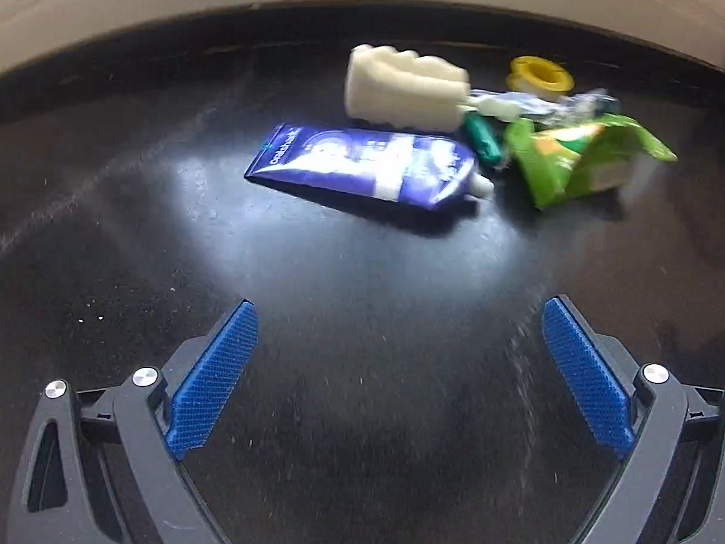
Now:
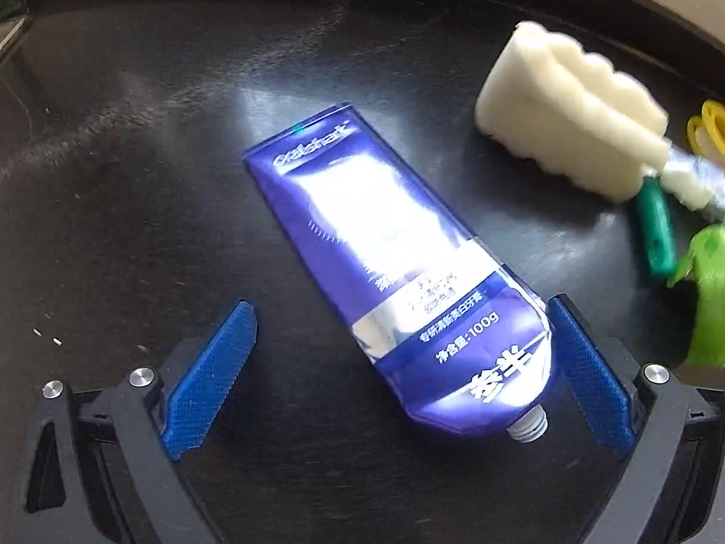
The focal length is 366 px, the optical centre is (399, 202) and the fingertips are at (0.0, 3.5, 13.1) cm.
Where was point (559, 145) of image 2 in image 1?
[399, 108]
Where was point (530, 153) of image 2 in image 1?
[385, 120]
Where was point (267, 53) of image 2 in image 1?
[196, 116]
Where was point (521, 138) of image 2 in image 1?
[376, 113]
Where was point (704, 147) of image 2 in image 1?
[520, 86]
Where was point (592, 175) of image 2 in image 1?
[425, 120]
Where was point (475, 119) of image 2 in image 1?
[347, 112]
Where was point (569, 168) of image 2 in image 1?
[410, 120]
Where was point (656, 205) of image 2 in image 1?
[476, 125]
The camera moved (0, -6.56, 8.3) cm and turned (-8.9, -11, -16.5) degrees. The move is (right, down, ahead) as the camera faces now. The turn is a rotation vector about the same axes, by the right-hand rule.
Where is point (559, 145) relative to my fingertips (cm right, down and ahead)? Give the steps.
In image 1: (399, 108)
Lens distortion: small
Without the rotation = (399, 108) rotated by (8.9, 11, 16.5) degrees = (509, 56)
Disparity in y = 56 - 145 = -89 px
Pixels from centre = 56 - 202 = -146 px
Depth = (focal length * move down - pixels from centre * move ahead) / disparity = (366 * (-6.56) - (-146) * 8.3) / (-89) = (-2400.96 - (-1211.8)) / (-89) = -1189.16 / (-89) = 13.4 cm
Right of the camera ~ 6.3 cm
Down from the camera ~ -2.3 cm
From the fingertips = (right, down, depth) - fingertips = (6.3, -2.3, 13.4) - (0.0, 3.5, 13.1) = (6.3, -5.8, 0.3) cm
Between the fingers? no
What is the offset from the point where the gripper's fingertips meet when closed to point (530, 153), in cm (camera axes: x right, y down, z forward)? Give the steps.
In image 1: (385, 120)
Lens distortion: small
Without the rotation = (385, 120) rotated by (8.9, 11, 16.5) degrees = (490, 66)
Disparity in y = 66 - 153 = -87 px
Pixels from centre = 66 - 202 = -136 px
Depth = (focal length * move down - pixels from centre * move ahead) / disparity = (366 * (-6.56) - (-136) * 8.3) / (-87) = (-2400.96 - (-1128.8)) / (-87) = -1272.16 / (-87) = 14.6 cm
Right of the camera ~ 5.5 cm
Down from the camera ~ -2.1 cm
From the fingertips = (right, down, depth) - fingertips = (5.5, -2.1, 14.6) - (0.0, 3.5, 13.1) = (5.5, -5.6, 1.5) cm
Between the fingers? no
